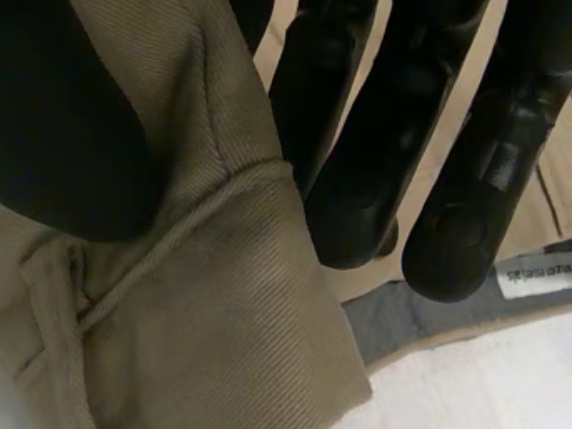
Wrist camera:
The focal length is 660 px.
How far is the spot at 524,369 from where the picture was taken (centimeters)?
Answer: 25.7
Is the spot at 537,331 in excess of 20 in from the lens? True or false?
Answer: false
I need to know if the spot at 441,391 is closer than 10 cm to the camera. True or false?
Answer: false
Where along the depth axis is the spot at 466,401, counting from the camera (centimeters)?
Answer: 22.9
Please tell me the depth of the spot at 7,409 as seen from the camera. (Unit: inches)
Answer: 5.3
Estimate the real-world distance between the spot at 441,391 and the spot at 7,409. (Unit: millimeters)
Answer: 145
